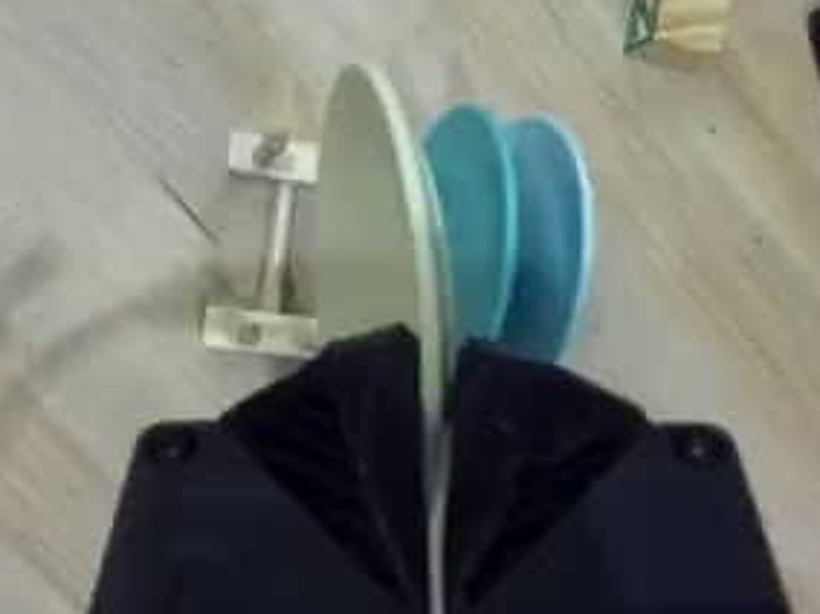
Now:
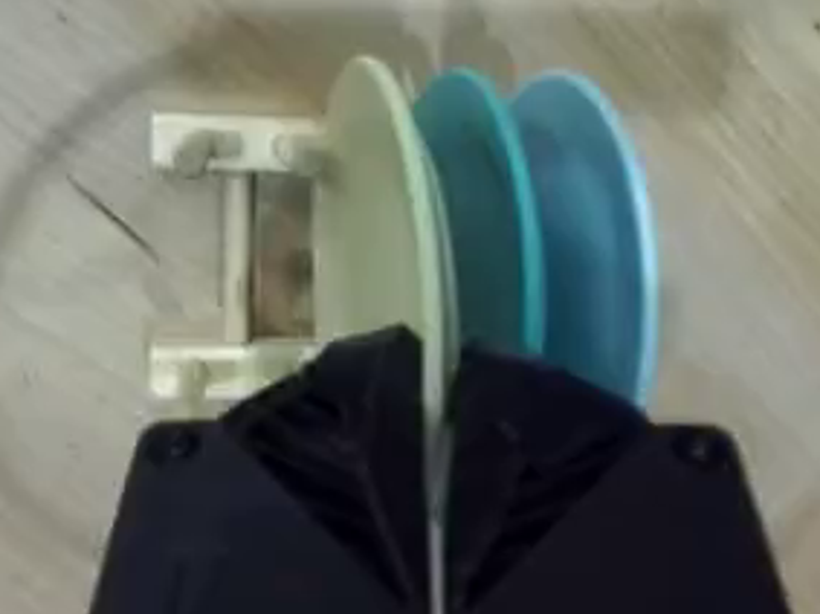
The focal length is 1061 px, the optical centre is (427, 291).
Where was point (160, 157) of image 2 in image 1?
[234, 162]
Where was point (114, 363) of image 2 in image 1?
[175, 323]
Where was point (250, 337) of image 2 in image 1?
[283, 312]
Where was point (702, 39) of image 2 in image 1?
[629, 131]
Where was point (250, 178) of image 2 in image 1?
[294, 189]
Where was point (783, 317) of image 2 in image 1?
[683, 344]
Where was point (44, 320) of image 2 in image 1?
[126, 283]
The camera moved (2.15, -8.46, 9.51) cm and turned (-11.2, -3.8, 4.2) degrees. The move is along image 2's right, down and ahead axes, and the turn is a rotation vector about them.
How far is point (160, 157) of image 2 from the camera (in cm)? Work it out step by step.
Match in image 1: (234, 162)
Lens distortion: small
Corrected for the turn = (234, 162) rotated by (11.2, 3.8, -4.2) degrees = (282, -41)
Parallax in y = -41 - 157 = -198 px
Pixels from centre = -41 - 291 = -332 px
Depth = (focal length * move down - pixels from centre * move ahead) / parallax = (1061 * (-8.46) - (-332) * 9.51) / (-198) = (-8976.06 - (-3157.32)) / (-198) = -5818.74 / (-198) = 29.4 cm
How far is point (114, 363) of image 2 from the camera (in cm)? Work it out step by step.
Match in image 1: (175, 323)
Lens distortion: small
Corrected for the turn = (175, 323) rotated by (11.2, 3.8, -4.2) degrees = (241, 131)
Parallax in y = 131 - 363 = -232 px
Pixels from centre = 131 - 291 = -160 px
Depth = (focal length * move down - pixels from centre * move ahead) / parallax = (1061 * (-8.46) - (-160) * 9.51) / (-232) = (-8976.06 - (-1521.6)) / (-232) = -7454.46 / (-232) = 32.1 cm
